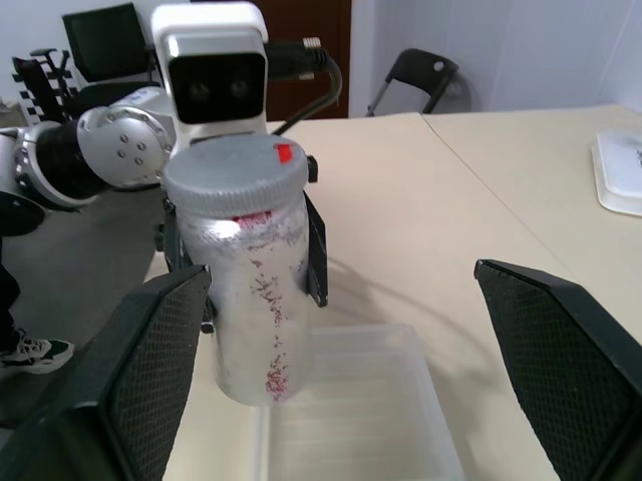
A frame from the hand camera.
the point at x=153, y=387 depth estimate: 6.7 centimeters
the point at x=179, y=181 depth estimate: 12.0 centimeters
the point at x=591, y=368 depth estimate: 6.2 centimeters
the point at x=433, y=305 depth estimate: 32.3 centimeters
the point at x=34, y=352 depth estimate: 111.7 centimeters
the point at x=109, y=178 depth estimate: 26.5 centimeters
